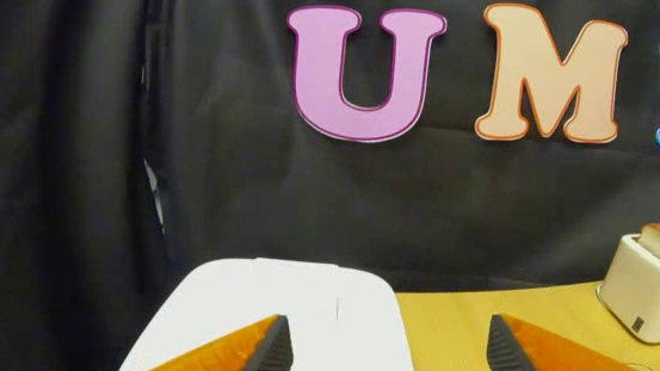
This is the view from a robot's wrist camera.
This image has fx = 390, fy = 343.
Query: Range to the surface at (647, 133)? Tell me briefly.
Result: The surface at (647, 133) sits 0.596 meters from the camera.
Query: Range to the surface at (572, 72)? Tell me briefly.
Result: The surface at (572, 72) sits 0.598 meters from the camera.
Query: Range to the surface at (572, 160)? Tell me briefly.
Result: The surface at (572, 160) sits 0.661 meters from the camera.
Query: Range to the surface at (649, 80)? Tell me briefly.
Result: The surface at (649, 80) sits 0.561 meters from the camera.
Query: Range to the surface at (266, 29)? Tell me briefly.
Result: The surface at (266, 29) sits 0.702 meters from the camera.
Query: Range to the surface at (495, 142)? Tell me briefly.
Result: The surface at (495, 142) sits 0.679 meters from the camera.
